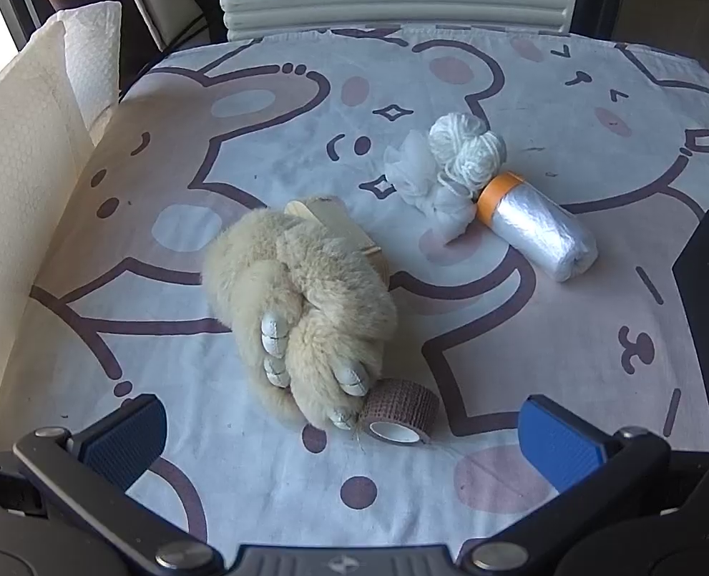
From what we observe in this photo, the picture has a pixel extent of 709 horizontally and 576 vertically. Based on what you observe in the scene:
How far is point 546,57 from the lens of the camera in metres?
0.531

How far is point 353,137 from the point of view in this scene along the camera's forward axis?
1.539ft

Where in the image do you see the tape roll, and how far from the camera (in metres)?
(403,412), 0.283 metres

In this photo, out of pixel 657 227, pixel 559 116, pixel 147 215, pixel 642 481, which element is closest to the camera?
pixel 642 481

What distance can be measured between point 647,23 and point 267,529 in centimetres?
119.7

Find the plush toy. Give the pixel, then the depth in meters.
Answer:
(305, 305), 0.287 meters

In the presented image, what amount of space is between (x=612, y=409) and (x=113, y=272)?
0.389 metres

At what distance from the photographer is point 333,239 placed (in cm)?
31.0

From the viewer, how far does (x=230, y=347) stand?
14.12 inches

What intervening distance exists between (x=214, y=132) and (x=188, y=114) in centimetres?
4.9

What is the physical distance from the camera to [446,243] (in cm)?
39.4

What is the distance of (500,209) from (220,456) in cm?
25.4

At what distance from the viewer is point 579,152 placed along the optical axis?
1.469 ft

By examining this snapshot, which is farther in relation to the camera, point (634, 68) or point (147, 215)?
point (634, 68)

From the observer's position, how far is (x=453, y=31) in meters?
0.552

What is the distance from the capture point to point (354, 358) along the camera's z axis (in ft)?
0.899

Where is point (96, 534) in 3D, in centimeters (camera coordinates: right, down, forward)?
(-3.7, 3.6, 6.5)

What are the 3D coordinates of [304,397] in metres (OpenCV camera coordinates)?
(-0.027, 0.060, 0.287)

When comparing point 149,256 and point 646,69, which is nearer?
point 149,256
